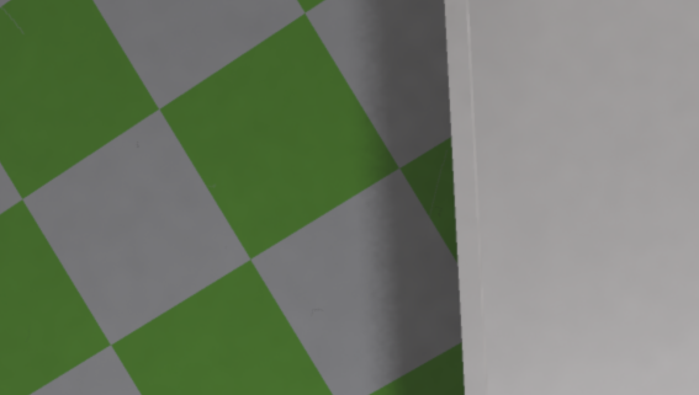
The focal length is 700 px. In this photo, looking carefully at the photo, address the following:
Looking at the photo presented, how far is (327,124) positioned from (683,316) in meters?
0.120

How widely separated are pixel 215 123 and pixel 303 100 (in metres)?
0.029

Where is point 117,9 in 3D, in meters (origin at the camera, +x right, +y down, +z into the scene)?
(-0.073, -0.059, 0.228)

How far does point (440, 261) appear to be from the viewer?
0.702ft

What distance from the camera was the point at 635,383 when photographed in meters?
0.202

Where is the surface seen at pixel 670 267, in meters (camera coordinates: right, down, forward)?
(0.093, 0.021, 0.198)

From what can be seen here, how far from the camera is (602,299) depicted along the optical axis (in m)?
0.202

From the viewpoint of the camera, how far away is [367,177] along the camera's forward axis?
216 mm

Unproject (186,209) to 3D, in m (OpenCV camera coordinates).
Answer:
(-0.051, 0.004, 0.229)

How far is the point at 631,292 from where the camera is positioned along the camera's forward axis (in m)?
0.200

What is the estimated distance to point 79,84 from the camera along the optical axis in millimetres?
233

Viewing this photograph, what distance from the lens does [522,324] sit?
8.18 inches

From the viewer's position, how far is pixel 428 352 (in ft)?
0.712

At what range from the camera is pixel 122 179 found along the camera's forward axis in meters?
0.232
